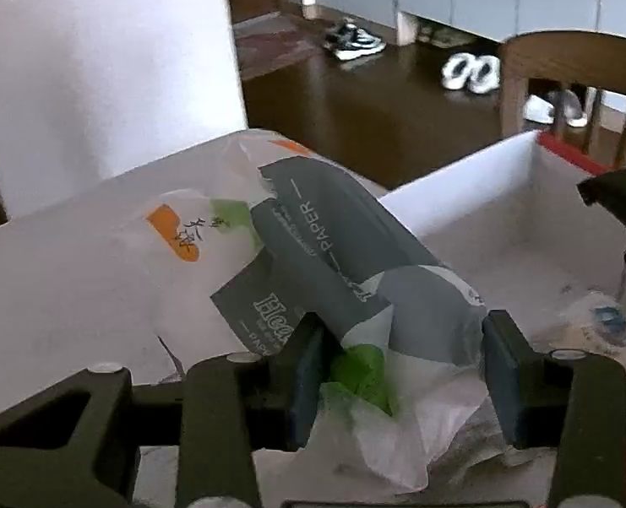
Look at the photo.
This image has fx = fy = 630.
- Work out how far pixel (544, 256) is from the camera's viewpoint. (Unit: inches) Format: JSON
- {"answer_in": 19.3}
- how far away is pixel (613, 72) from the camera in this shot
(Unit: inches) Format: JSON
- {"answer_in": 30.2}
- depth of pixel (346, 213)
(Unit: inches) Format: JSON
- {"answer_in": 6.5}
